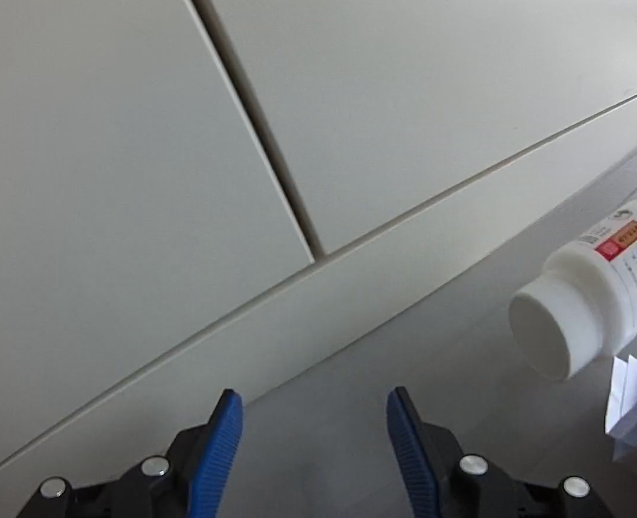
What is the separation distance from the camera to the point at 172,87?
111mm

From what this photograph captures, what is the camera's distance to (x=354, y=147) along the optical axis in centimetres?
15.2

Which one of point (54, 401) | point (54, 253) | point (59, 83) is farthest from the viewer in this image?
point (54, 401)

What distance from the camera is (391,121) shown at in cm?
15.2

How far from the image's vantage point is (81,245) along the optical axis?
0.397 feet

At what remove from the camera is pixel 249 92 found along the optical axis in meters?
0.123

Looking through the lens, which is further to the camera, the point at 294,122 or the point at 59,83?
the point at 294,122

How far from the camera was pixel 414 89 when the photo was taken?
148 mm

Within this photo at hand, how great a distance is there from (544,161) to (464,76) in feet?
0.299

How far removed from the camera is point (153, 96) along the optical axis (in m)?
0.109

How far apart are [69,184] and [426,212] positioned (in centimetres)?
16.6

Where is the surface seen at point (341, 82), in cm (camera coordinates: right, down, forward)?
(0.9, -7.2, 13.5)

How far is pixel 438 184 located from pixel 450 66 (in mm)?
63

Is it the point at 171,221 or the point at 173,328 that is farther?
the point at 173,328

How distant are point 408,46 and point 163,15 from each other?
0.100 meters

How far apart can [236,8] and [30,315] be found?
15.0cm

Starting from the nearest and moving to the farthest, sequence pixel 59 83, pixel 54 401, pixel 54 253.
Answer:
pixel 59 83 < pixel 54 253 < pixel 54 401

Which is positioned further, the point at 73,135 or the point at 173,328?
the point at 173,328

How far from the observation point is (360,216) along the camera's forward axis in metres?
0.170

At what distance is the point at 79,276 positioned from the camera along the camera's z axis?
12.6 cm

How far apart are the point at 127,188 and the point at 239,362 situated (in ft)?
0.333

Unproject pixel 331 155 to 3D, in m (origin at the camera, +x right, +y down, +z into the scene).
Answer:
(0.005, -0.044, 0.149)

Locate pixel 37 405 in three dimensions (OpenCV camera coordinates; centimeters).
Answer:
(-15.3, 7.3, 13.9)
